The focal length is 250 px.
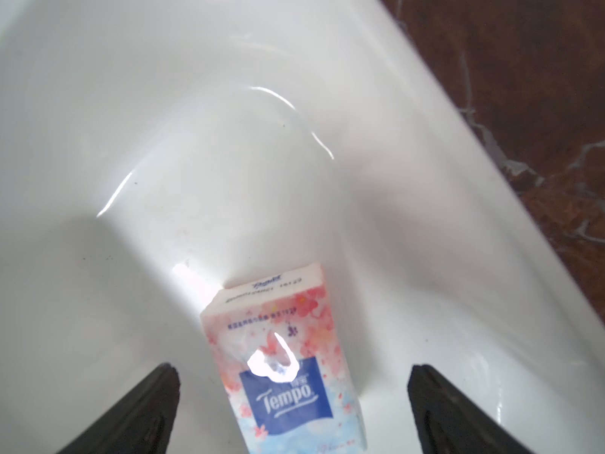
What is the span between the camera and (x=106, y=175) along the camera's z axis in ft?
0.38

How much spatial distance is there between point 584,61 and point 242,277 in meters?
0.17

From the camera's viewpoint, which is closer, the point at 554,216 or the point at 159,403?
the point at 159,403

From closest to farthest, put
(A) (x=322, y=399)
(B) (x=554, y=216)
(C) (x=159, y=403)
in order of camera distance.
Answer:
(C) (x=159, y=403) → (A) (x=322, y=399) → (B) (x=554, y=216)

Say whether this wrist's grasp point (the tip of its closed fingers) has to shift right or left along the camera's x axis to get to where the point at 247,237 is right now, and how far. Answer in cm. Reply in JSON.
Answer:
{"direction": "left", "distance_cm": 2.4}

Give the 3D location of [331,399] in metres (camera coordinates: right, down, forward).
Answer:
(0.012, 0.064, 0.102)

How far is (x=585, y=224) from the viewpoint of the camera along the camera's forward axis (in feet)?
0.41

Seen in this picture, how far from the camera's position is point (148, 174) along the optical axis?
0.12 m

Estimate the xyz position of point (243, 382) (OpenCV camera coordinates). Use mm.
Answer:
(-24, 58, 101)

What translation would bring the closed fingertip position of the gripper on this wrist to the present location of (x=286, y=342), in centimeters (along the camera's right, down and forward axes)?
(-0.3, -1.0, 0.3)

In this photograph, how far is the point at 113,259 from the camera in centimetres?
12.5

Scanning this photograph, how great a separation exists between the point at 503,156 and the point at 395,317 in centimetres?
8.5

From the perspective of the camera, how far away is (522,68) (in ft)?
0.37

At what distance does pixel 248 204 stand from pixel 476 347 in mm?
129

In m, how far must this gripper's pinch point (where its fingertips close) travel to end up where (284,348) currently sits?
0.009

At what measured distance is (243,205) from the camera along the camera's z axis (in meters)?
0.12

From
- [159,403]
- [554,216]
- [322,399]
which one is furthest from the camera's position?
[554,216]

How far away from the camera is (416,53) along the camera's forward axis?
11.3 cm

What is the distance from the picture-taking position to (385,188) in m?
0.12

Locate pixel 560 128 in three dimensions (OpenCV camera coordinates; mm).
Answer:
(114, -40, 117)

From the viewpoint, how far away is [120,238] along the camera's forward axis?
0.403 feet

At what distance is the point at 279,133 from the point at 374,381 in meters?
0.12

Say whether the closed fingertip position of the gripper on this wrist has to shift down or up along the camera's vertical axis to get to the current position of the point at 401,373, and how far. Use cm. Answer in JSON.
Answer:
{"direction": "down", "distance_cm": 1.9}

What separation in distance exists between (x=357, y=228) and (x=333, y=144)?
37mm

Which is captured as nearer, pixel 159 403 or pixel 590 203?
pixel 159 403

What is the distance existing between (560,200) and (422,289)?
0.239 ft
